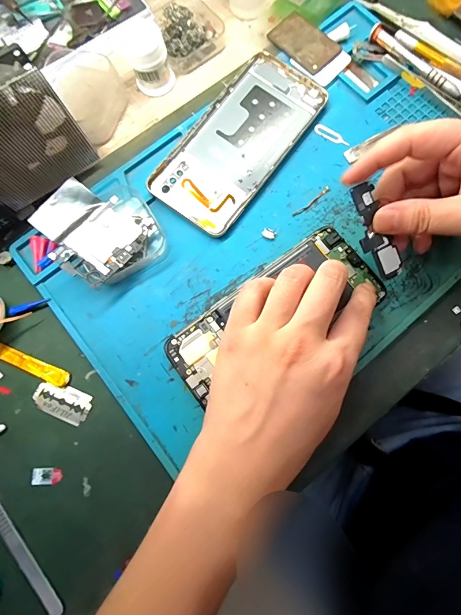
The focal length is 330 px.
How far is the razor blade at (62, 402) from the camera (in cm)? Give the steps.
Edges: (35, 390), (88, 414)
Real size ≈ 4.2 cm
Apparent size = √((88 − 35)² + (414 − 390)²) = 58 px
Distance = focal length × real size ÷ apparent size = 330 × 4.2 ÷ 58 = 23.9 cm
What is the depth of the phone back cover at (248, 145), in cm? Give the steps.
Edges: (296, 70), (180, 215)
Real size ≈ 15.4 cm
Apparent size = √((296 − 180)² + (215 − 70)²) = 186 px
Distance = focal length × real size ÷ apparent size = 330 × 15.4 ÷ 186 = 27.3 cm
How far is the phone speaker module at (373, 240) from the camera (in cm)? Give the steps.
Edges: (357, 184), (392, 278)
Real size ≈ 6.7 cm
Apparent size = √((392 − 357)² + (278 − 184)²) = 100 px
Distance = focal length × real size ÷ apparent size = 330 × 6.7 ÷ 100 = 22.1 cm
